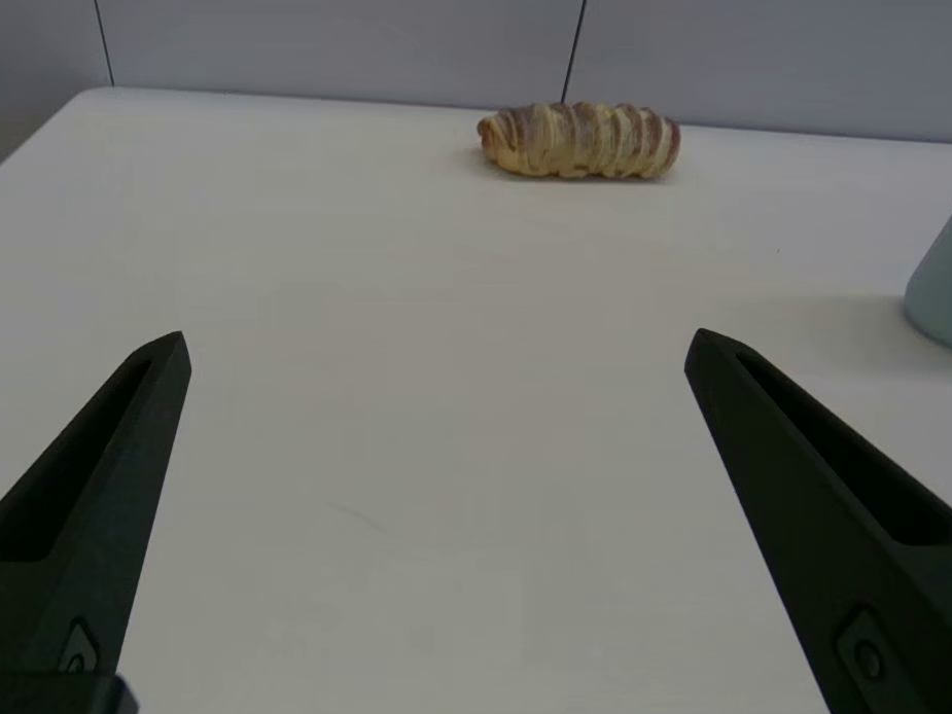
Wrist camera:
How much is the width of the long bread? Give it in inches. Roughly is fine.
Approx. 2 in
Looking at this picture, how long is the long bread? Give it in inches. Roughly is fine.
Approx. 6 in
